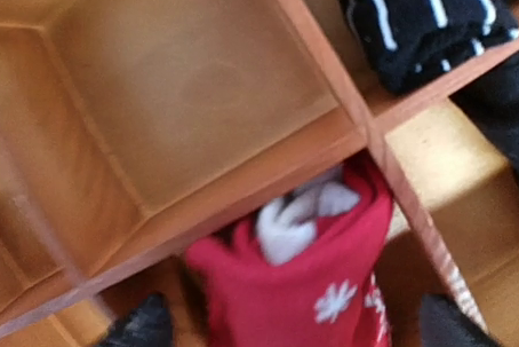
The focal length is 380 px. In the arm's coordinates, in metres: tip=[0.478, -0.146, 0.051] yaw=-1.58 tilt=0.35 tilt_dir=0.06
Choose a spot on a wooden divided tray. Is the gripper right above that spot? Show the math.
Wooden divided tray: pixel (143, 66)
Spot straight below the gripper: (298, 314)
Gap right in the image ≈ -0.054 m
Gap up in the image ≈ 0.068 m
Image right, in the arm's axes = (cos(yaw), sin(yaw)) = (cos(-1.58), sin(-1.58)) = (-0.009, -1.000)
Image up, in the arm's axes = (-sin(yaw), cos(yaw)) = (1.000, -0.009)
Move = gap right · image right + gap up · image up = -0.054 · (-0.009, -1.000) + 0.068 · (1.000, -0.009) = (0.068, 0.053) m
New position = tip + move = (0.478, -0.146) + (0.068, 0.053) = (0.546, -0.093) m
Length of the move = √(0.068² + 0.053²) = 0.086 m
Lined up (within 0.02 m)? 0.086 ≥ 0.02, so no
